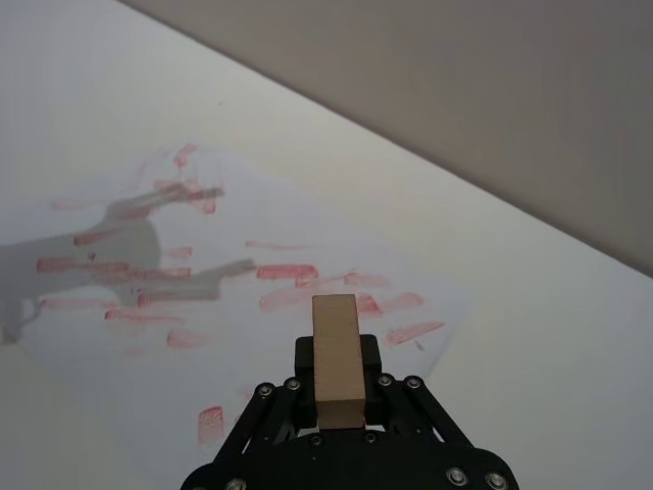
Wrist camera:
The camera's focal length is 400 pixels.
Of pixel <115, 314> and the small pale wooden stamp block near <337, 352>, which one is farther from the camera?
Pixel <115, 314>, it's more distant.
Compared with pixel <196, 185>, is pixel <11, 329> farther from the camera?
no
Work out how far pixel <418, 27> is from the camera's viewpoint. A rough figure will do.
It's roughly 37cm from the lens.
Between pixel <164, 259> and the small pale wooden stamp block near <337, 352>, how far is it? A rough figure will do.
Looks like 18cm.
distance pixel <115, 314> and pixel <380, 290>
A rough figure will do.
17cm
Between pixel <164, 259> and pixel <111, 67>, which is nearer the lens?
Pixel <164, 259> is closest.
